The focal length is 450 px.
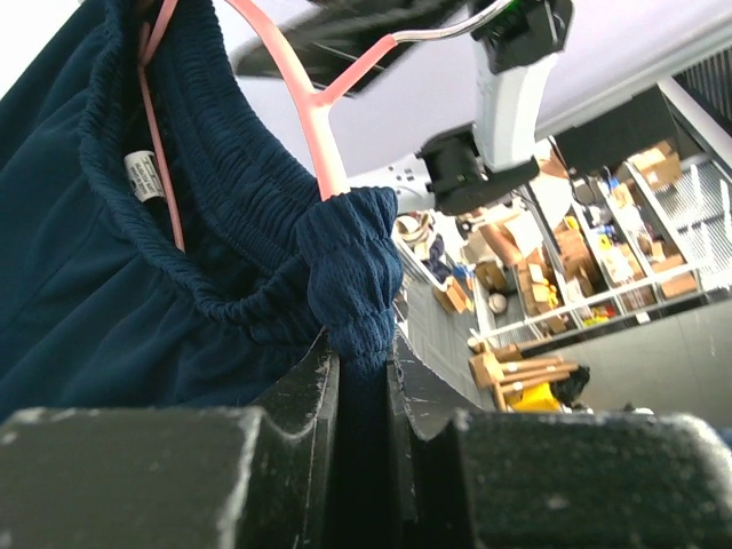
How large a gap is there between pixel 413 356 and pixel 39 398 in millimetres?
186

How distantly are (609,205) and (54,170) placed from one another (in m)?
4.442

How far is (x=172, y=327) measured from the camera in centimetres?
19.5

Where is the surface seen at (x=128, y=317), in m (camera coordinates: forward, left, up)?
(0.202, 0.110, -0.018)

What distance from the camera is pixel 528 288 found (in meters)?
3.911

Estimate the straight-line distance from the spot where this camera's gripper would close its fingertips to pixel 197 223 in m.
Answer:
0.111

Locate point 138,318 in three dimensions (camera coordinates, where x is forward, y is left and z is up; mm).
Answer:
(200, 104, -18)

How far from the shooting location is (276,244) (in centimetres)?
18.4

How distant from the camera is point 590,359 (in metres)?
3.667

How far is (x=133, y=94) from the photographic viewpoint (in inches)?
9.02

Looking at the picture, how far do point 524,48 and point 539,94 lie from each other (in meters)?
0.094

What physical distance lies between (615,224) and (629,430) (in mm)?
4493

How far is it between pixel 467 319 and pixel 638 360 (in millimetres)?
1380

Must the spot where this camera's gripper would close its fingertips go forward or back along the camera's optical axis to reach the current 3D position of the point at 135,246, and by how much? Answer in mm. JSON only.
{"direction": "forward", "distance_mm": 59}

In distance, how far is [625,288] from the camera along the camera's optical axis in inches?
143.08

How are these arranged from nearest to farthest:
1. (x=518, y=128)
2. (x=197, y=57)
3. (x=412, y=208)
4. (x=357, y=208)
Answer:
(x=357, y=208) → (x=197, y=57) → (x=518, y=128) → (x=412, y=208)

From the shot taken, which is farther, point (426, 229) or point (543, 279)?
point (543, 279)

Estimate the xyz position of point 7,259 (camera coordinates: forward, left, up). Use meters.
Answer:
(0.228, 0.187, 0.010)

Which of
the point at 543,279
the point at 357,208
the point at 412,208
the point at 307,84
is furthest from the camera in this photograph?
the point at 543,279

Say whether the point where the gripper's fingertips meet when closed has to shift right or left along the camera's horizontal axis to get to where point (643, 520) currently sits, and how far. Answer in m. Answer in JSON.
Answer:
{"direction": "right", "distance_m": 0.020}

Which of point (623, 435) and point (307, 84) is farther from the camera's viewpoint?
point (307, 84)

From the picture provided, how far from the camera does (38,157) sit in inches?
9.01

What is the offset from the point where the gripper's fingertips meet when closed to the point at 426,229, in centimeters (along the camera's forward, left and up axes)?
(95.1, -14.0, 13.7)

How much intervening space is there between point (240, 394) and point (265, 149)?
0.333 feet

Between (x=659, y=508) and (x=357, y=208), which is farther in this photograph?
(x=357, y=208)

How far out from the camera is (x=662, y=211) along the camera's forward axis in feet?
12.418

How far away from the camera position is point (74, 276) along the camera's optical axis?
0.716 feet
